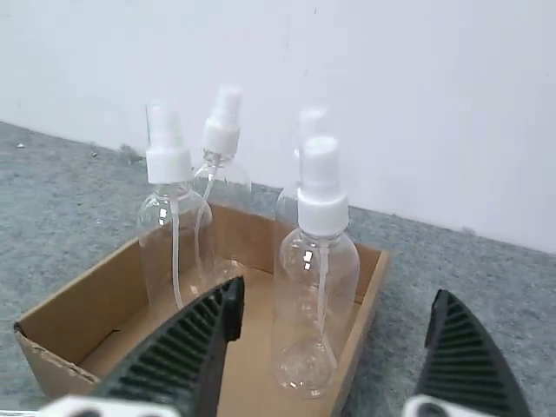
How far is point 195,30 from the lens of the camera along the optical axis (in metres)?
0.45

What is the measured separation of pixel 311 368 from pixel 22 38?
0.59 m

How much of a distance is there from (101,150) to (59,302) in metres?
0.38

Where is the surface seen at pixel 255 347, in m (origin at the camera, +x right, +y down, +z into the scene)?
(-0.021, 0.099, 0.280)

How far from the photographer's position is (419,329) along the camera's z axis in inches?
11.84

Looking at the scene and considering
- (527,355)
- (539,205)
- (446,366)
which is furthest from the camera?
(539,205)

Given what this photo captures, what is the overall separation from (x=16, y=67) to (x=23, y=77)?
17 mm

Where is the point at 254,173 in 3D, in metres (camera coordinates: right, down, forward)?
(-0.040, -0.047, 0.510)

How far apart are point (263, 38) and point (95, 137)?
320mm

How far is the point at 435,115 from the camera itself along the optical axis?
0.40 metres

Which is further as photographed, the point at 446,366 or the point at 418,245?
the point at 418,245

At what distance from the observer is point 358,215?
44.3cm

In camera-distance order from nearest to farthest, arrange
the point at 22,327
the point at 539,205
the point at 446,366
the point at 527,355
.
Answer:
the point at 446,366 → the point at 22,327 → the point at 527,355 → the point at 539,205

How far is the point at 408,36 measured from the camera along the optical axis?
36.8 centimetres

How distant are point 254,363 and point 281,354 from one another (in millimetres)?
19

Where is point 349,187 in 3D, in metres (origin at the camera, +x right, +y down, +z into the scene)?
(0.077, -0.027, 0.472)

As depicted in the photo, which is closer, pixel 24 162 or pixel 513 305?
pixel 513 305

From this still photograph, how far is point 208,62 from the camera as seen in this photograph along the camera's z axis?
45.8 centimetres

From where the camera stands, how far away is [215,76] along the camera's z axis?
1.527 ft

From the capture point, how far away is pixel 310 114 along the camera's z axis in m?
0.44

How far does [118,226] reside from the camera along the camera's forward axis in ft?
1.33

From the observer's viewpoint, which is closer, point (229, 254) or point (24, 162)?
point (229, 254)

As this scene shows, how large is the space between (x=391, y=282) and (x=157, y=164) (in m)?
0.22
